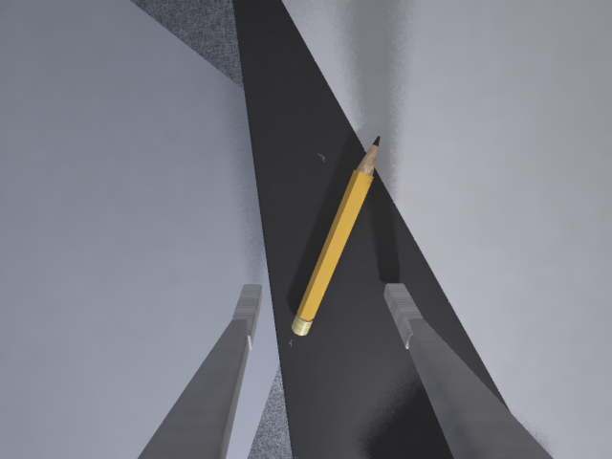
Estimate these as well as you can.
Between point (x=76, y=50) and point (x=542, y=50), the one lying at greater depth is point (x=76, y=50).
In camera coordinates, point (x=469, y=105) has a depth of 4.1 inches.
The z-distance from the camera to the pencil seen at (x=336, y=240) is 4.7 inches.
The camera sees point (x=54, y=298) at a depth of 7.5 inches.
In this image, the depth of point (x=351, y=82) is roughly 4.3 inches.
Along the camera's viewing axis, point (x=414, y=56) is 4.1 inches out.
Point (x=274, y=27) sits 4.3 inches from the camera.
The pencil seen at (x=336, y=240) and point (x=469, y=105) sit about 3.2 inches from each other.
